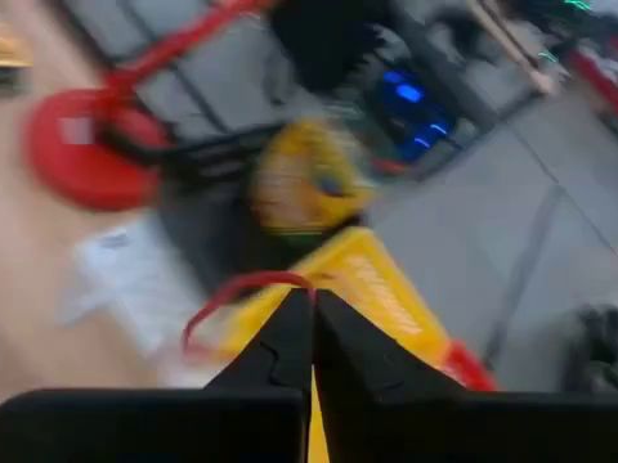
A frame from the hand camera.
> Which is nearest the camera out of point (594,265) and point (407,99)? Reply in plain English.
It's point (407,99).
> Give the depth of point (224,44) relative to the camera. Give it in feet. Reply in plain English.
The camera is 7.2 feet from point (224,44).
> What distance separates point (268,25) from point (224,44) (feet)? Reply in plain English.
About 1.2 feet, straight-line.
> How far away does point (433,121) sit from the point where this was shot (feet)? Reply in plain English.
It's 8.2 feet away.
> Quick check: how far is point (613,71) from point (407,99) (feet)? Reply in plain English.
Close to 10.7 feet.
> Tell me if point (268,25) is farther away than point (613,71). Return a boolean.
False
